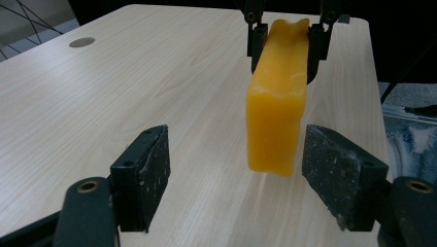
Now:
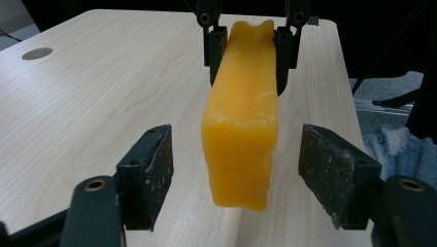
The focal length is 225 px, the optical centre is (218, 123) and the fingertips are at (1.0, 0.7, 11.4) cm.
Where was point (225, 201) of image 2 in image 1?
[258, 165]
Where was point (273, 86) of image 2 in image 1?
[304, 70]
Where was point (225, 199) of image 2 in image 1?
[258, 163]
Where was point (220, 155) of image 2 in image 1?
[258, 121]
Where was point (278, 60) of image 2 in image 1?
[310, 51]
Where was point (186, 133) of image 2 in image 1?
[213, 116]
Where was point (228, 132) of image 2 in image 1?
[266, 100]
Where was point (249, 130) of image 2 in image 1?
[283, 99]
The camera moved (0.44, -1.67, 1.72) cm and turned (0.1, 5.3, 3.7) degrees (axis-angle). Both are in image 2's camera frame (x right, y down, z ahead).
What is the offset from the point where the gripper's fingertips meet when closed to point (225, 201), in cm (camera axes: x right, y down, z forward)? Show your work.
Same point in image 1: (258, 165)
Lens distortion: small
Corrected for the turn = (258, 165) rotated by (-0.1, -5.3, -3.7) degrees = (239, 163)
Parallax in y = 163 - 201 = -38 px
Pixels from centre = 163 - 123 = 40 px
Depth = (focal length × move down - pixels from centre × move ahead) / parallax = (225 × (-1.67) - 40 × 1.72) / (-38) = (-375.75 - 68.8) / (-38) = -444.55 / (-38) = 11.7 cm
Right of the camera = (x - centre x) × depth / focal length = (225 - 218) × 11.7 / 225 = 0.4 cm
Down from the camera = (y - centre y) × depth / focal length = (201 - 123) × 11.7 / 225 = 4.1 cm
From the fingertips = (right, down, depth) - fingertips = (0.4, 4.1, 11.7) - (1.0, 0.7, 11.4) = (-0.6, 3.4, 0.3) cm
Between the fingers? no
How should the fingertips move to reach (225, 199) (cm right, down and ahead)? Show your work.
Same point in image 1: (258, 163)
Lens distortion: small
Corrected for the turn = (258, 163) rotated by (-0.1, -5.3, -3.7) degrees = (239, 161)
Parallax in y = 161 - 199 = -38 px
Pixels from centre = 161 - 123 = 38 px
Depth = (focal length × move down - pixels from centre × move ahead) / parallax = (225 × (-1.67) - 38 × 1.72) / (-38) = (-375.75 - 65.36) / (-38) = -441.11 / (-38) = 11.6 cm
Right of the camera = (x - centre x) × depth / focal length = (225 - 218) × 11.6 / 225 = 0.4 cm
Down from the camera = (y - centre y) × depth / focal length = (199 - 123) × 11.6 / 225 = 3.9 cm
From the fingertips = (right, down, depth) - fingertips = (0.4, 3.9, 11.6) - (1.0, 0.7, 11.4) = (-0.6, 3.2, 0.2) cm
Between the fingers? no
